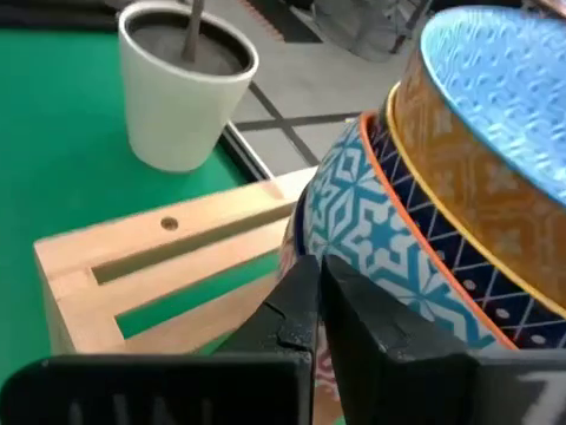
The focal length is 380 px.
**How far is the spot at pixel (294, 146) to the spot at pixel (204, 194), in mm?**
Close to 1711mm.

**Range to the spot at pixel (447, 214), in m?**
Its depth is about 0.089m.

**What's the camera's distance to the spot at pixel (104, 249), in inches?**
7.1in, roughly.

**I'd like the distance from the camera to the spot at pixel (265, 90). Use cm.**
Roughly 242.6cm from the viewpoint.

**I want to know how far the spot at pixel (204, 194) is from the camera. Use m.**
Looks like 0.457m.

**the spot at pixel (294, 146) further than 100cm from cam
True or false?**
true

